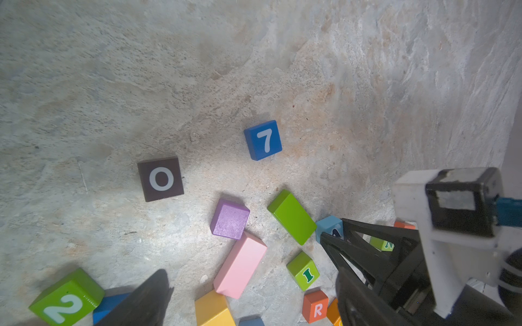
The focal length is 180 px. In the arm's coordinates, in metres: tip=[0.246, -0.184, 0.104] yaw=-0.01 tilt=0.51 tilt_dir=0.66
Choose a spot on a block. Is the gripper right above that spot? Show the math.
Block: at (329, 228)
Going straight down, the gripper lands at: (219, 217)
Offset right in the image: about 0.130 m
Offset up in the image: about -0.033 m
Image right, in the arm's axes = (cos(yaw), sin(yaw)) = (cos(-0.01), sin(-0.01)) = (1.000, -0.010)
Image up, in the arm's axes = (-sin(yaw), cos(yaw)) = (0.010, 1.000)
Move = offset right * image right + offset up * image up = 0.130 * (1.000, -0.010) + (-0.033) * (0.010, 1.000) = (0.130, -0.034) m
New position = tip + move = (0.246, -0.184) + (0.130, -0.034) = (0.376, -0.218) m
Length of the move = sqrt(0.130^2 + (-0.034)^2) = 0.134 m
Lined up (within 0.02 m)? 0.134 >= 0.02, so no
